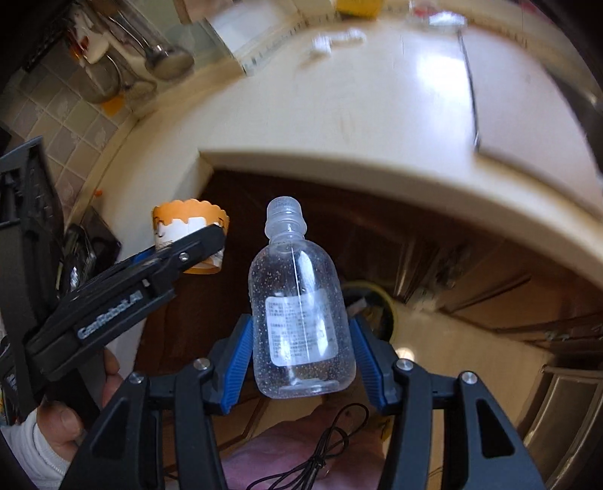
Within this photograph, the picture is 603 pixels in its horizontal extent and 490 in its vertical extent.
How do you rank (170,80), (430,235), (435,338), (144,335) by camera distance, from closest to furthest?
(430,235) → (144,335) → (170,80) → (435,338)

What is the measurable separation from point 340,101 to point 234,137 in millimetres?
122

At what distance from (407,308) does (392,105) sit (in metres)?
0.759

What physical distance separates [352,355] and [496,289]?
32.3 centimetres

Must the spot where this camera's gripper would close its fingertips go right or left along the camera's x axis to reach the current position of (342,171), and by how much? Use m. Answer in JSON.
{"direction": "right", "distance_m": 0.031}

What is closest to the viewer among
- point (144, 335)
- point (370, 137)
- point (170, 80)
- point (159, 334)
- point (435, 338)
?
point (370, 137)

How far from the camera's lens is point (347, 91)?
0.192m

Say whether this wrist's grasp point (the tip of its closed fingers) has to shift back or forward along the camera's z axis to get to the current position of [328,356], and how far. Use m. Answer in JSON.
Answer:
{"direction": "back", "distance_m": 0.025}

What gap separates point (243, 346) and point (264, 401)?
0.896 meters

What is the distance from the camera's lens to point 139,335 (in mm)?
244

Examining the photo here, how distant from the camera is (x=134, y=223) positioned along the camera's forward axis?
0.265 meters

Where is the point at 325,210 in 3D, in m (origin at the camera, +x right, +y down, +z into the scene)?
(0.031, -0.064, 0.300)

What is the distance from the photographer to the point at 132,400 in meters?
0.052

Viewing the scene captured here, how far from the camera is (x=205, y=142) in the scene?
25.1cm

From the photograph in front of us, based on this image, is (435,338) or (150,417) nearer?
(150,417)

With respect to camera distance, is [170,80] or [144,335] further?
[170,80]

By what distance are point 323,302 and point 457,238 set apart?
6.18 inches

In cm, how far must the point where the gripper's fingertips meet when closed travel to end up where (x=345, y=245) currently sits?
30.9

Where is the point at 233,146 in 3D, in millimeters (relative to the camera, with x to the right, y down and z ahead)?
(-75, -123, 223)

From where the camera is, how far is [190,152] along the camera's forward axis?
259 millimetres

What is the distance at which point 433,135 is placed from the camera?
0.471 feet

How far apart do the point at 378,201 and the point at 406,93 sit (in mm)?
119

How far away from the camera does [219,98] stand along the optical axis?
290mm

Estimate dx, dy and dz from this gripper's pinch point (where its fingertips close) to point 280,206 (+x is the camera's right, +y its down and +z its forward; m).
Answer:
(-0.016, -0.074, 0.031)

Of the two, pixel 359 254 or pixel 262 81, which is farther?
pixel 359 254

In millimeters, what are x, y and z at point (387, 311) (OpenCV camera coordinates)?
(262, 160, 666)

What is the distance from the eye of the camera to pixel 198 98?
332 millimetres
